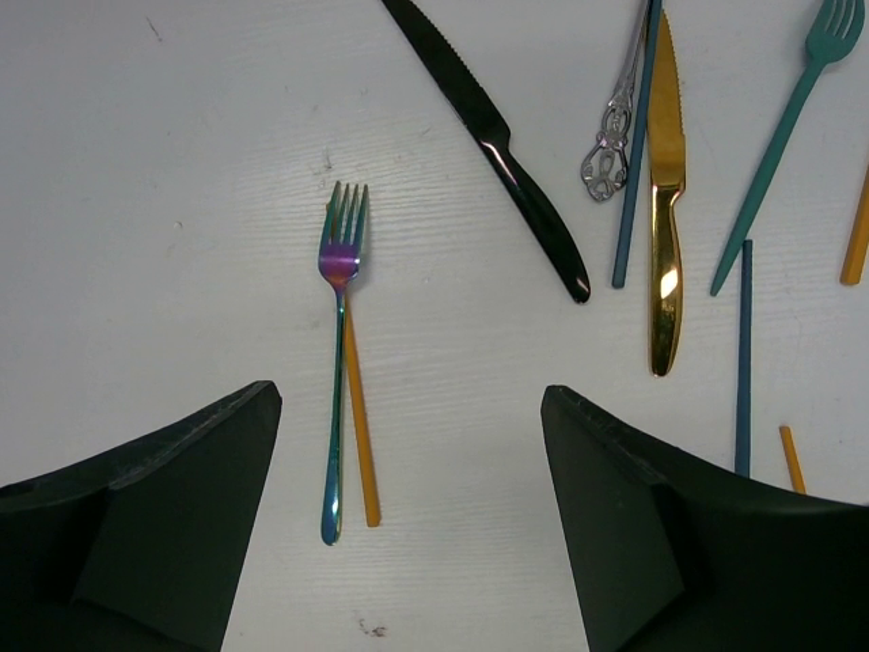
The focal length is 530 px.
If a horizontal line sweeps down the photo from its top edge, which would it touch first, the orange chopstick at column 792, row 458 or the black knife at column 448, row 68? Answer in JSON.
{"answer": "the black knife"}
If the arm must grab whichever item is horizontally nearer the left edge of the image, which does it take, the black knife at column 448, row 68 or the teal fork at column 837, row 27? Answer in JSON.
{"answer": "the black knife"}
Horizontally speaking, is the black knife at column 448, row 68 between the orange chopstick at column 792, row 458 and the left edge of the image? Answer in JSON.
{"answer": "yes"}
Would it be wrong to say the orange chopstick at column 792, row 458 is in the right half of the picture? Answer in JSON.
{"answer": "no"}
If the photo is trimmed a little at a time from the top, which of the orange chopstick at column 792, row 458 or the black knife at column 448, row 68 gets cut off first? Answer in JSON.
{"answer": "the black knife"}
